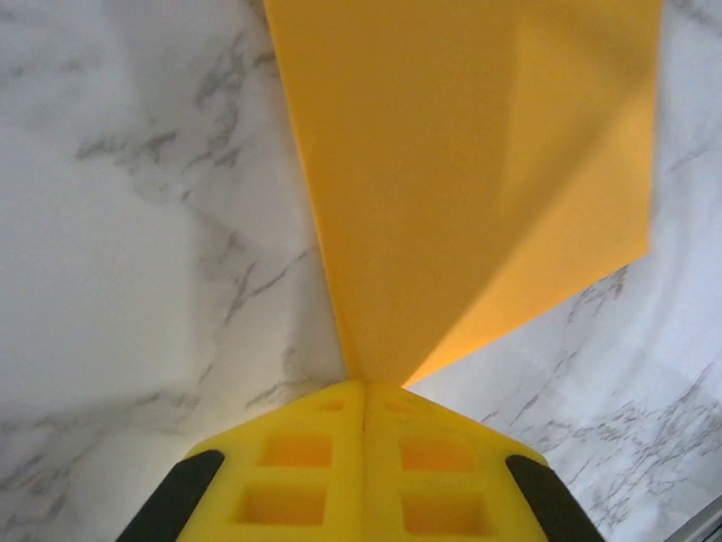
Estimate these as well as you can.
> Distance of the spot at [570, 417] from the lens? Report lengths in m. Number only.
0.135
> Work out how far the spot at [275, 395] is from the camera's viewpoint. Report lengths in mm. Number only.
83
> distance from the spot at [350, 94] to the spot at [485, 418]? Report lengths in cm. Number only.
8.8
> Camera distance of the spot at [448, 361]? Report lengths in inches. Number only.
4.0
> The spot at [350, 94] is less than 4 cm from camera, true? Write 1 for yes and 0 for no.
0
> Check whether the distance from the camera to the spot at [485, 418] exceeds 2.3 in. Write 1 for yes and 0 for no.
1
